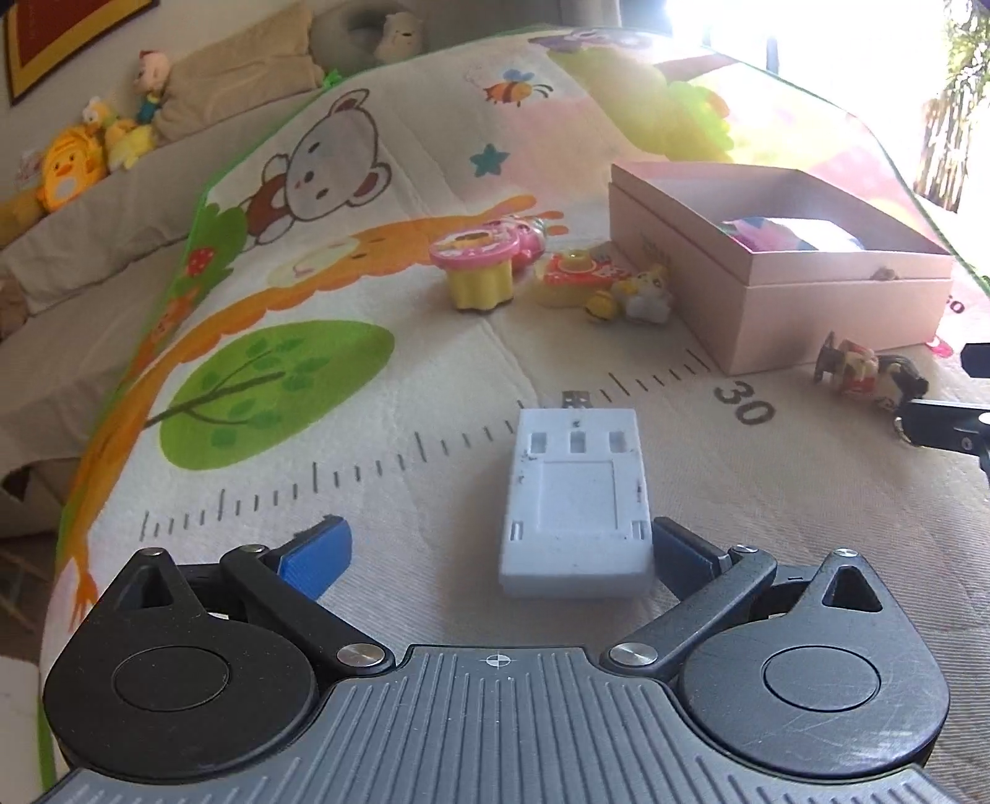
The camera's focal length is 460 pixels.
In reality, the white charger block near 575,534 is 4.5 cm wide.
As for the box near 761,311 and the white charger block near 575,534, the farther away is the box.
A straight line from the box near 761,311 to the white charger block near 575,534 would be 14.7 cm long.
